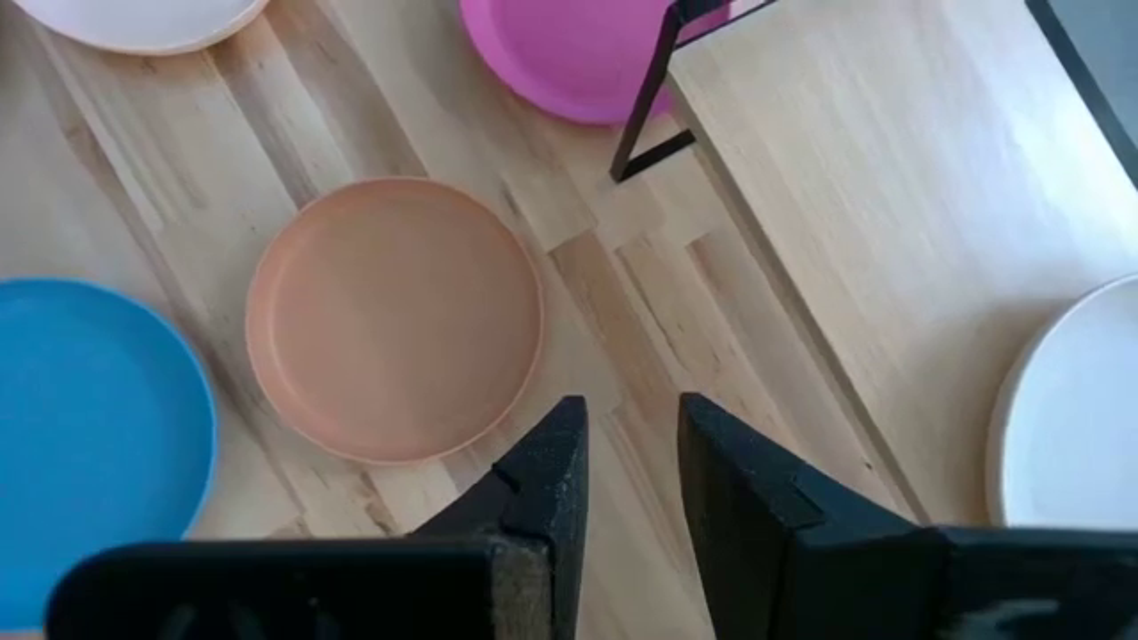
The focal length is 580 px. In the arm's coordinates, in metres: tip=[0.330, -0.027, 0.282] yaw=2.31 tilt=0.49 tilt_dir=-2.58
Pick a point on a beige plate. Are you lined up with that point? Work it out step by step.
Beige plate: pixel (393, 319)
Spot straight below the gripper: (557, 396)
Offset right in the image ≈ -0.111 m
Offset up in the image ≈ 0.051 m
Image right, in the arm's axes = (cos(yaw), sin(yaw)) = (cos(2.31), sin(2.31)) = (-0.674, 0.739)
Image up, in the arm's axes = (-sin(yaw), cos(yaw)) = (-0.739, -0.674)
Move = offset right * image right + offset up * image up = -0.111 * (-0.674, 0.739) + 0.051 * (-0.739, -0.674) = (0.037, -0.116) m
Goal = tip + move = (0.330, -0.027) + (0.037, -0.116) = (0.367, -0.143) m
Length of the move = sqrt(0.037^2 + (-0.116)^2) = 0.122 m
Lined up (within 0.02 m)? 0.122 >= 0.02, so no
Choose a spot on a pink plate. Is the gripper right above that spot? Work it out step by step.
Pink plate: pixel (562, 47)
Spot straight below the gripper: (557, 396)
Offset right in the image ≈ 0.002 m
Offset up in the image ≈ 0.254 m
Image right, in the arm's axes = (cos(yaw), sin(yaw)) = (cos(2.31), sin(2.31)) = (-0.674, 0.739)
Image up, in the arm's axes = (-sin(yaw), cos(yaw)) = (-0.739, -0.674)
Move = offset right * image right + offset up * image up = 0.002 * (-0.674, 0.739) + 0.254 * (-0.739, -0.674) = (-0.189, -0.170) m
Goal = tip + move = (0.330, -0.027) + (-0.189, -0.170) = (0.141, -0.197) m
Length of the move = sqrt((-0.189)^2 + (-0.170)^2) = 0.254 m
Lined up (within 0.02 m)? 0.254 >= 0.02, so no
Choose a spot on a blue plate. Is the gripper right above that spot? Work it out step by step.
Blue plate: pixel (109, 420)
Spot straight below the gripper: (557, 396)
Offset right in the image ≈ -0.279 m
Offset up in the image ≈ -0.015 m
Image right, in the arm's axes = (cos(yaw), sin(yaw)) = (cos(2.31), sin(2.31)) = (-0.674, 0.739)
Image up, in the arm's axes = (-sin(yaw), cos(yaw)) = (-0.739, -0.674)
Move = offset right * image right + offset up * image up = -0.279 * (-0.674, 0.739) + (-0.015) * (-0.739, -0.674) = (0.199, -0.196) m
Goal = tip + move = (0.330, -0.027) + (0.199, -0.196) = (0.529, -0.223) m
Length of the move = sqrt(0.199^2 + (-0.196)^2) = 0.279 m
Lined up (within 0.02 m)? 0.279 >= 0.02, so no
